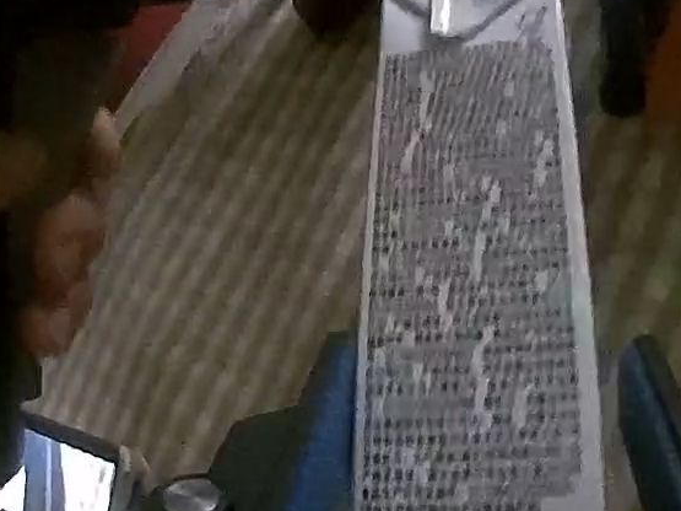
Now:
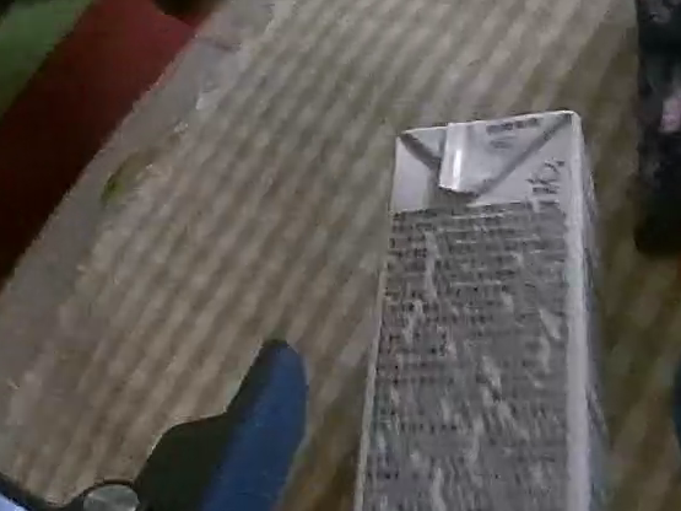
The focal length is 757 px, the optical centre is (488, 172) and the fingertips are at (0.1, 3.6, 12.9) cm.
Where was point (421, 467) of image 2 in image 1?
[425, 282]
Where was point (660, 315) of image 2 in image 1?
[631, 167]
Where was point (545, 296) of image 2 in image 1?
[538, 121]
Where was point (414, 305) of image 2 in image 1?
[411, 136]
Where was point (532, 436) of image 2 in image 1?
[533, 245]
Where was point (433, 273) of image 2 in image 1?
[428, 106]
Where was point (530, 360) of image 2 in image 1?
[527, 177]
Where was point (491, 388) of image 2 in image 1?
[490, 205]
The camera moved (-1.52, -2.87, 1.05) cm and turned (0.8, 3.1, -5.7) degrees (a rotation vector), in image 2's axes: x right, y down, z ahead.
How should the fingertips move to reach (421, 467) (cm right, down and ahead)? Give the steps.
Same point in image 1: (425, 282)
Lens distortion: too large to triangulate
Depth by eye ≈ 11.6 cm
Right of the camera ≈ -1.1 cm
Down from the camera ≈ 4.8 cm
Offset = (right, down, depth) − fingertips = (-1.1, 4.8, 11.6) − (0.1, 3.6, 12.9) = (-1.2, 1.2, -1.3) cm
Is that point where the fingertips would close? yes
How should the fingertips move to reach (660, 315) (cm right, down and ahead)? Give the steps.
Same point in image 1: (631, 167)
Lens distortion: small
With the camera's turn undone = (631, 167) rotated by (-0.8, -3.1, 5.7) degrees = (588, 190)
Disparity in y = 190 − 315 = -125 px
Pixels from centre = 190 − 172 = 18 px
Depth = (focal length × move down − pixels from centre × move ahead) / disparity = (757 × (-2.87) − 18 × 1.05) / (-125) = (-2172.59 − 18.9) / (-125) = -2191.49 / (-125) = 17.5 cm
Right of the camera ≈ 4.1 cm
Down from the camera ≈ 3.4 cm
Offset = (right, down, depth) − fingertips = (4.1, 3.4, 17.5) − (0.1, 3.6, 12.9) = (4.0, -0.2, 4.6) cm
Is that point where the fingertips would close? no
